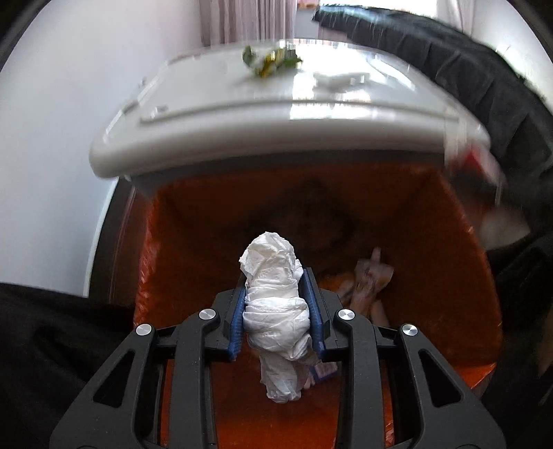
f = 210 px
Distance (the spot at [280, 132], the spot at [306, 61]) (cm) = 27.0
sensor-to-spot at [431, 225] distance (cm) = 24.6
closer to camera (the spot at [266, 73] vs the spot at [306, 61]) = spot at [266, 73]
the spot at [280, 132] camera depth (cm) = 17.9
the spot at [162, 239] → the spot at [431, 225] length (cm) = 33.7
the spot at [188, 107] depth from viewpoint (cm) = 20.9
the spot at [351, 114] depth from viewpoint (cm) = 19.2
